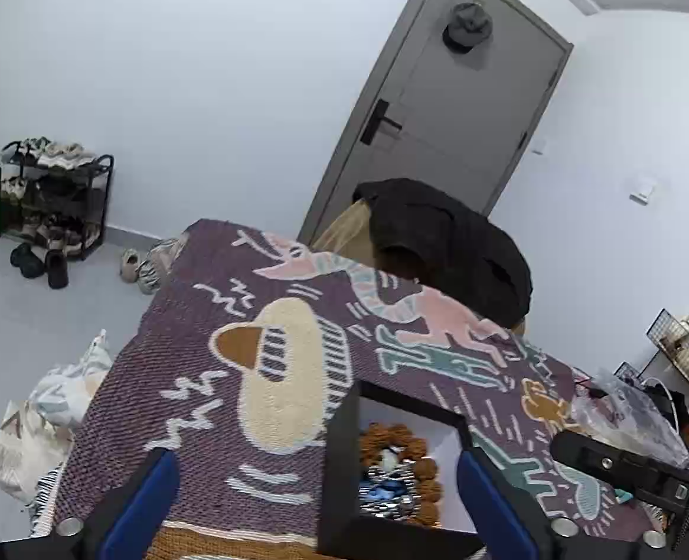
straight-line distance the patterned purple cloth at (206,457) to the spot at (178,420)	35 mm
sensor-to-patterned purple cloth at (206,457) distance	208 mm
distant one of the black open jewelry box at (342,463), the spot at (381,307)	The spot at (381,307)
the shoe rack at (53,197) vs the spot at (178,420) nearer camera	The spot at (178,420)
spatial distance the black open jewelry box at (342,463) to the shoe rack at (53,197)	1824 mm
the spot at (110,277) camera distance	1453 mm
depth at the spot at (431,198)	815 mm
